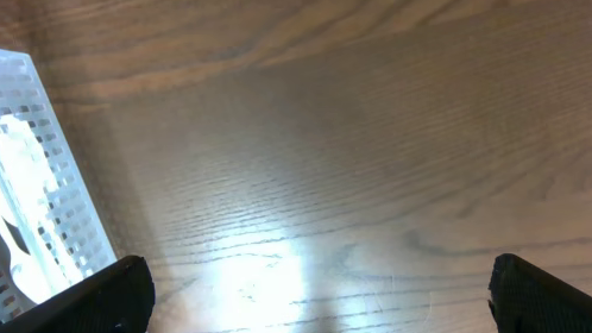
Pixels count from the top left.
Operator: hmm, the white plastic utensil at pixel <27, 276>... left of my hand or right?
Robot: Hmm, left.
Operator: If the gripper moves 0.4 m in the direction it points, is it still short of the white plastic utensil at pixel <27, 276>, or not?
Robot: no
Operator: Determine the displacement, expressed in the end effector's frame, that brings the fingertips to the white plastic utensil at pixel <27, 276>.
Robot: Move 0.277 m left, 0.198 m down and 0.208 m forward.
